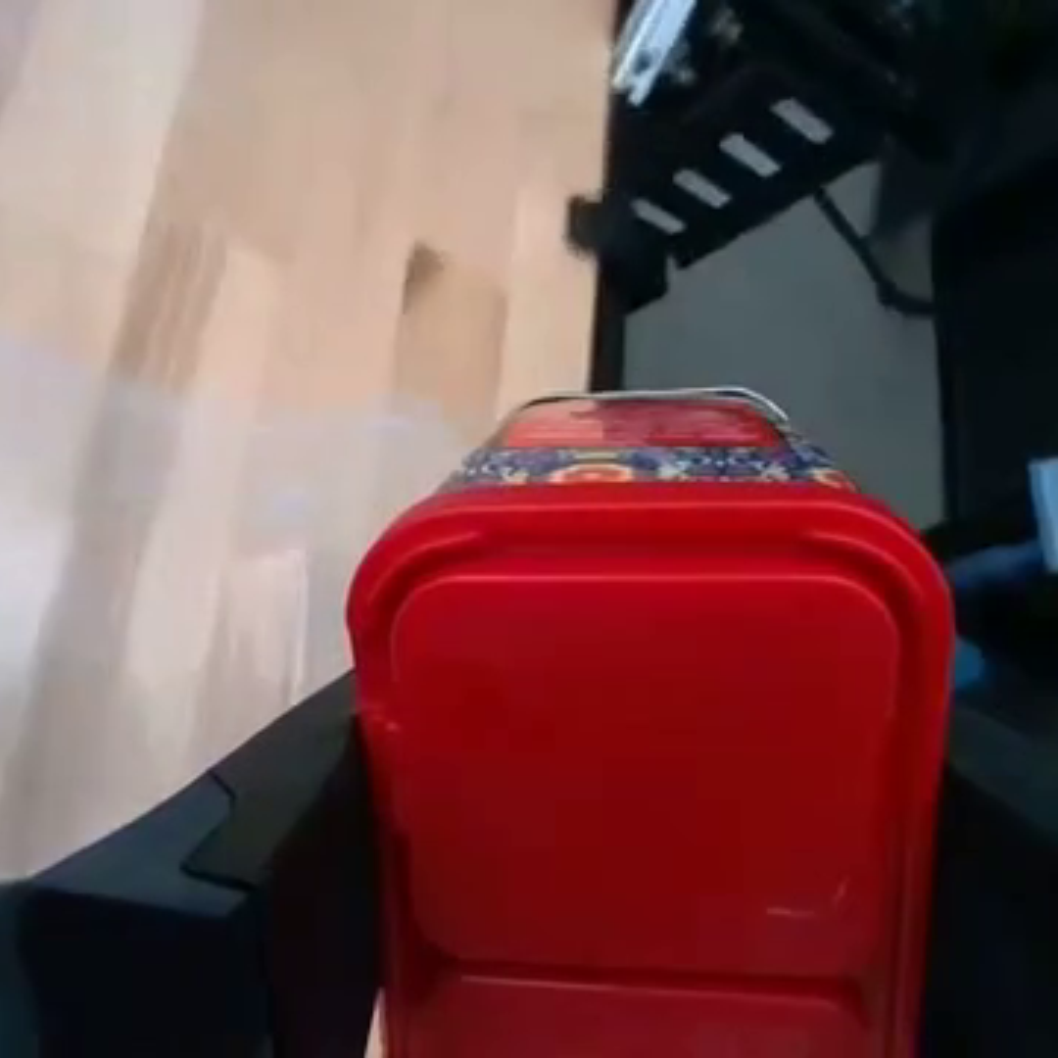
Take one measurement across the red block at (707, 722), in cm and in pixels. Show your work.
Real size ≈ 4.6 cm
Opposite edges: (357, 722), (944, 722)
Apparent size = 944 - 357 = 587 px
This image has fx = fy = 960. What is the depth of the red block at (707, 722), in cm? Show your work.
Distance = focal length * real size / apparent size = 960 * 4.6 / 587 = 7.5 cm
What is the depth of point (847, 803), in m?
0.070
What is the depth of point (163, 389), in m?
0.301
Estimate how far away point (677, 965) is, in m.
0.075
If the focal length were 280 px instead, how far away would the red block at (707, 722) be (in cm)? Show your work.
Distance = focal length * real size / apparent size = 280 * 4.6 / 587 = 2.2 cm
